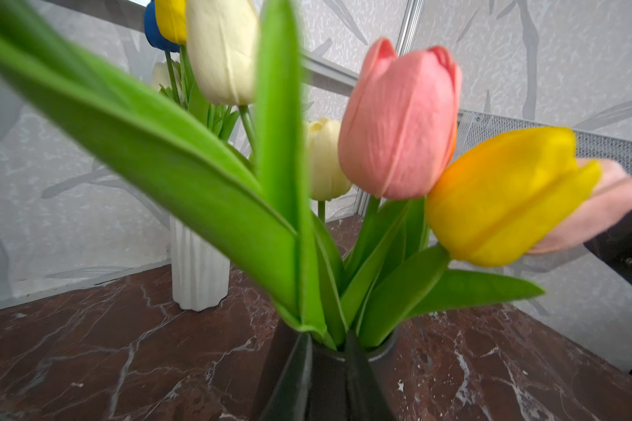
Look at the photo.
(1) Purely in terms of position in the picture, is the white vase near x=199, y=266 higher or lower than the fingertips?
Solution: Higher.
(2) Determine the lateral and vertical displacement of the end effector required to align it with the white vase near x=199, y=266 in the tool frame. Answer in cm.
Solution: 18.0 centimeters to the left, 13.2 centimeters down.
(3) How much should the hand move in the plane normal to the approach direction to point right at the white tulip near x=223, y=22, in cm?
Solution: 3.9 centimeters to the left, 10.7 centimeters up.
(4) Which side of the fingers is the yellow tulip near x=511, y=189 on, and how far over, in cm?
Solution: 4.8 centimeters to the right.
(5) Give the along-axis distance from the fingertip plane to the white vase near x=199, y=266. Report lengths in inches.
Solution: Around 8.2 inches.
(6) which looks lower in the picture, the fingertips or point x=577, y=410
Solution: Point x=577, y=410.
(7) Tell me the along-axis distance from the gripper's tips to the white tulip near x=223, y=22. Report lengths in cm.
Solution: Around 5.0 centimeters.
